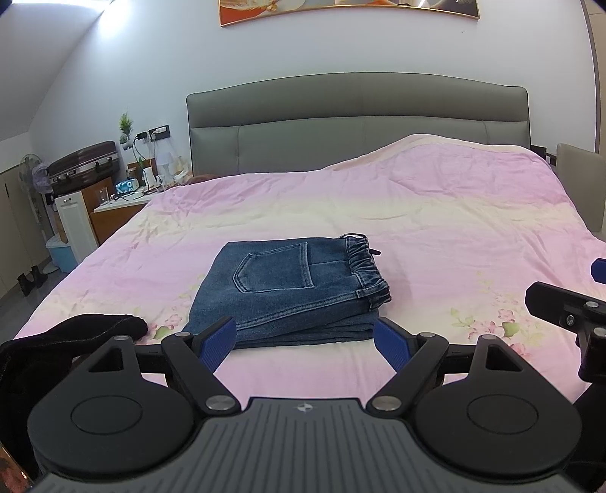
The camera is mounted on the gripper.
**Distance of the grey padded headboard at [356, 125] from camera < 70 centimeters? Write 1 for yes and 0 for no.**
0

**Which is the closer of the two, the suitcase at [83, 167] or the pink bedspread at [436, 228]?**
The pink bedspread.

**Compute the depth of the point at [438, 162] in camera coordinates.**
94.9 centimeters.

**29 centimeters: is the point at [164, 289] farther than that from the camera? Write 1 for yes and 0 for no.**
1

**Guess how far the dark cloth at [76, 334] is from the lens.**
34.8 centimeters.

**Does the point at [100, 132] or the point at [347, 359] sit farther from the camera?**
The point at [100, 132].

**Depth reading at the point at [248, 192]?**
92.8 centimeters.

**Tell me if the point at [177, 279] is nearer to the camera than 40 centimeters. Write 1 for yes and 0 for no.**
0

